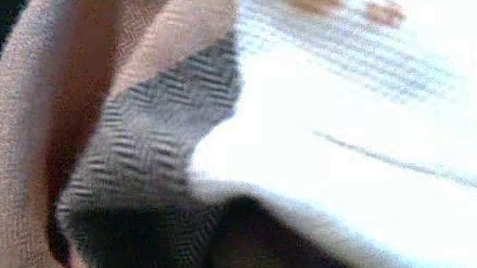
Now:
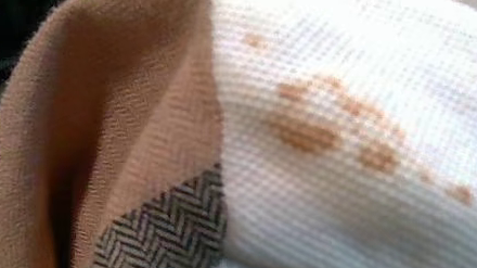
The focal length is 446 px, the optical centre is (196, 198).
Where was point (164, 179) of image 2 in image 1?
moved
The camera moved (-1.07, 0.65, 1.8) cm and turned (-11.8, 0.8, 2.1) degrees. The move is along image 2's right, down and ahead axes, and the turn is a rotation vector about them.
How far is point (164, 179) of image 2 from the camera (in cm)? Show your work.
Match in image 1: it moved, so can't triangulate
Depth by eye ~ 5.7 cm
